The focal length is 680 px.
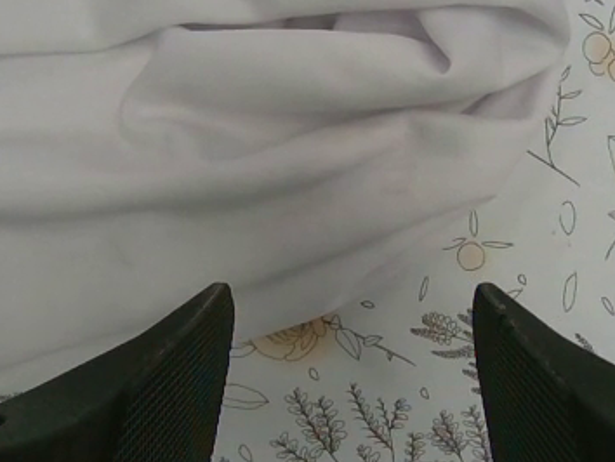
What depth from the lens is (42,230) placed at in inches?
7.69

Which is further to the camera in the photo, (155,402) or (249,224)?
(249,224)

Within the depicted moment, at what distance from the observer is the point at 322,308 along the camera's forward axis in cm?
22.3

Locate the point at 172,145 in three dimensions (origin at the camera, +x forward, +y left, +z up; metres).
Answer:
(0.195, 0.038, 0.024)

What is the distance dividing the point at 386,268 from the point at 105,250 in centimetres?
8.6

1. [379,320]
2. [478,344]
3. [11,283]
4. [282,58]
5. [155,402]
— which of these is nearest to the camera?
[155,402]

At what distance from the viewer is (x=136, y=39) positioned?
0.194 m

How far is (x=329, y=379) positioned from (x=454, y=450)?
4.9 cm

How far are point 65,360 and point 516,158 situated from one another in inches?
6.02

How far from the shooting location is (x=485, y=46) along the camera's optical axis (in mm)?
184

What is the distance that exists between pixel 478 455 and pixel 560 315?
5.5 cm

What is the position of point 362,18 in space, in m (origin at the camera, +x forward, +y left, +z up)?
(0.188, -0.015, 0.059)

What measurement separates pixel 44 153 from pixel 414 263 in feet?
0.378

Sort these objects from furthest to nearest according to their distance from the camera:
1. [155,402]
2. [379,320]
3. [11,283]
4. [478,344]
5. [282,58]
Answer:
1. [379,320]
2. [11,283]
3. [282,58]
4. [478,344]
5. [155,402]

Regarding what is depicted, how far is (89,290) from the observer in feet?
0.680

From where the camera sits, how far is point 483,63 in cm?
18.5

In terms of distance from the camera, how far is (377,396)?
22.9cm

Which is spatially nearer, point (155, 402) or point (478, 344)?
point (155, 402)

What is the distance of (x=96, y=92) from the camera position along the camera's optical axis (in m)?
0.195

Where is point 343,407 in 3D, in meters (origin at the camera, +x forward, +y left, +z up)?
(0.230, -0.012, -0.059)

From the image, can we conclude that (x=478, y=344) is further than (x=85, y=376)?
Yes

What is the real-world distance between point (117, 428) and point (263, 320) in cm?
14.1

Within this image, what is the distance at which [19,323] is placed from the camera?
0.690 ft
